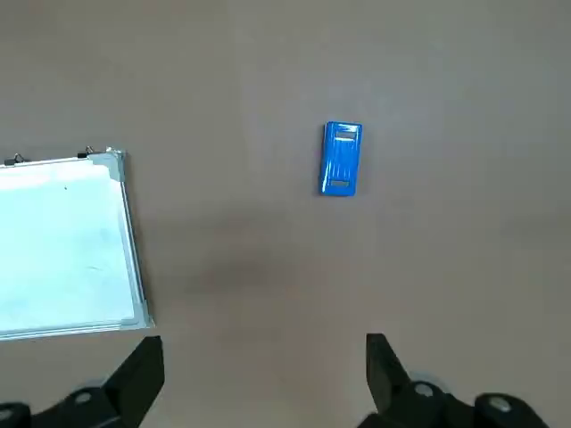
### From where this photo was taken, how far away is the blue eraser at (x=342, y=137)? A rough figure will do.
51 centimetres

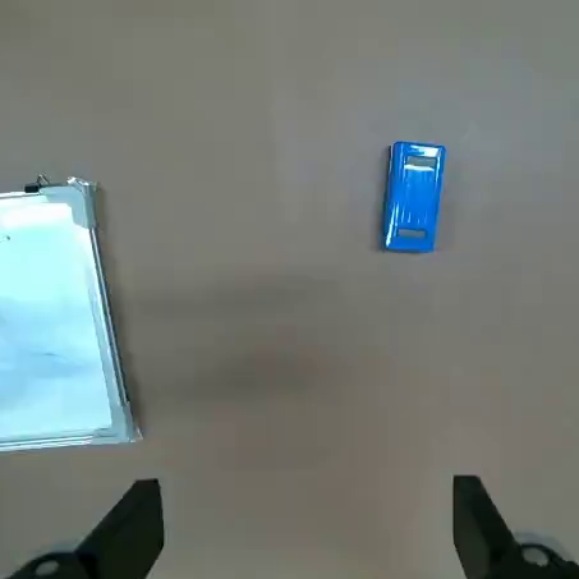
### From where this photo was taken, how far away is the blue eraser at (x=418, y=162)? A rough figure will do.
50 centimetres

